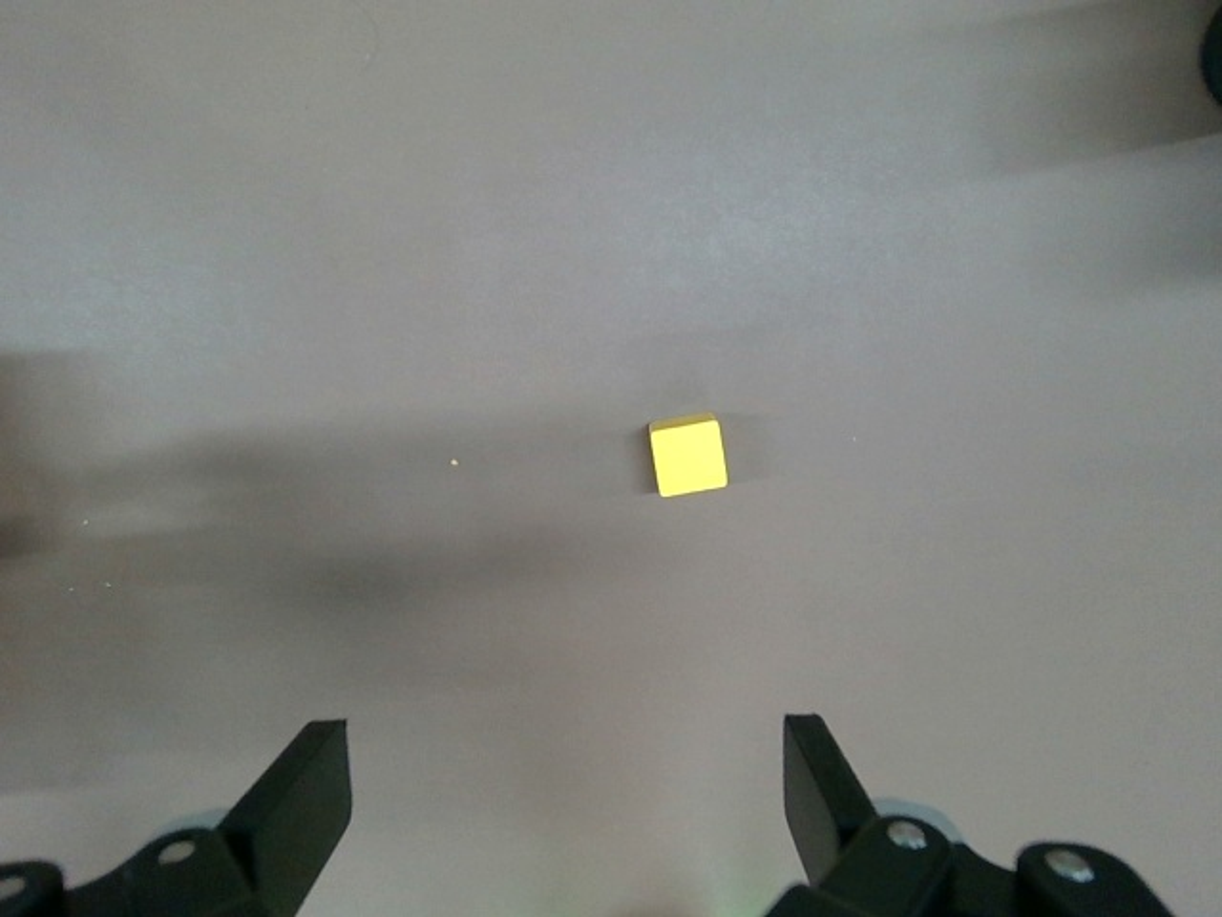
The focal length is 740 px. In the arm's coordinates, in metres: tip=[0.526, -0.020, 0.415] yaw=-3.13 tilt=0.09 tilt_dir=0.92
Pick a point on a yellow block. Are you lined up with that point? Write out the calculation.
Yellow block: at (690, 457)
Spot straight below the gripper: (625, 439)
Offset right in the picture ~ 0.049 m
Offset up in the picture ~ -0.007 m
Picture right, in the arm's axes = (cos(yaw), sin(yaw)) = (cos(-3.13), sin(-3.13)) = (-1.000, -0.012)
Picture up, in the arm's axes = (-sin(yaw), cos(yaw)) = (0.012, -1.000)
Move = offset right * picture right + offset up * picture up = 0.049 * (-1.000, -0.012) + (-0.007) * (0.012, -1.000) = (-0.049, 0.006) m
Goal = tip + move = (0.526, -0.020) + (-0.049, 0.006) = (0.477, -0.014) m
Length of the move = sqrt((-0.049)**2 + 0.006**2) = 0.049 m
Lined up (within 0.02 m)? 0.049 >= 0.02, so no
